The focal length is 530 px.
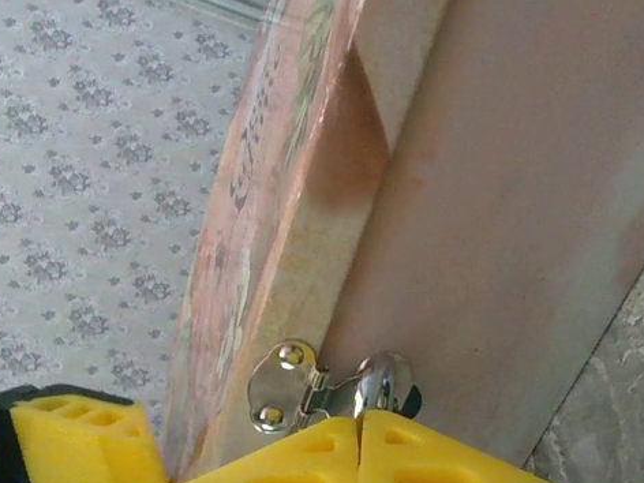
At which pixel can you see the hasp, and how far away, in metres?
(283,388), 0.108 metres

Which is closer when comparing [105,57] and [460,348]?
[460,348]

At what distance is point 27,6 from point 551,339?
781 millimetres

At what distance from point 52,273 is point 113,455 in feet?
1.92

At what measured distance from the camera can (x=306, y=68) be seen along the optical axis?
11.1 cm

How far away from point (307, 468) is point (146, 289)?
68.8cm

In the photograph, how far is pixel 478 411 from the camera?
128mm

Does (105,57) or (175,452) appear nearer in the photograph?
(175,452)

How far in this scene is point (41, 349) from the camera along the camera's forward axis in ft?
2.22

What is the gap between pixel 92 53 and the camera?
2.334 feet

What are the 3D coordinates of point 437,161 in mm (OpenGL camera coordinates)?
(21, 14, -94)

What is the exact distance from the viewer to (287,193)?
0.10 metres

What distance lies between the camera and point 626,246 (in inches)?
4.39

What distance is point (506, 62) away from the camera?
0.292 ft

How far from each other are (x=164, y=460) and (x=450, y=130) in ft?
0.49

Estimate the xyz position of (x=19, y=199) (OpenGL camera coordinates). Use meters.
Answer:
(-0.374, 0.052, -0.679)

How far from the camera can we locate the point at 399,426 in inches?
3.29

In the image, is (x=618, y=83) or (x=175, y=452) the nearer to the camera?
(x=618, y=83)
